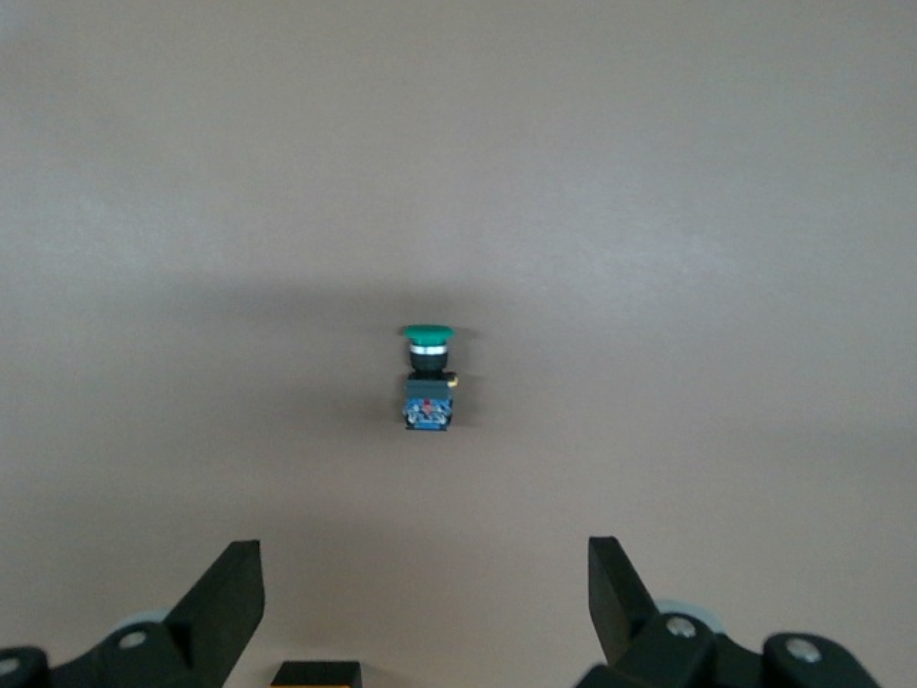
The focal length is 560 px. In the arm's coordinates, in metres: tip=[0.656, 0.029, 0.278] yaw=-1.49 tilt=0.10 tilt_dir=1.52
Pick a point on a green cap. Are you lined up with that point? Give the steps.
Green cap: at (424, 336)
Spot straight below the gripper: (479, 385)
Gap right in the picture ≈ -0.039 m
Gap up in the picture ≈ 0.042 m
Picture right, in the arm's axes = (cos(yaw), sin(yaw)) = (cos(-1.49), sin(-1.49)) = (0.081, -0.997)
Picture up, in the arm's axes = (-sin(yaw), cos(yaw)) = (0.997, 0.081)
Move = gap right × picture right + gap up × picture up = -0.039 × (0.081, -0.997) + 0.042 × (0.997, 0.081) = (0.039, 0.042) m
Goal = tip + move = (0.656, 0.029) + (0.039, 0.042) = (0.695, 0.071) m
Length of the move = √(0.039² + 0.042²) = 0.057 m
Lined up (within 0.02 m)? 0.057 ≥ 0.02, so no
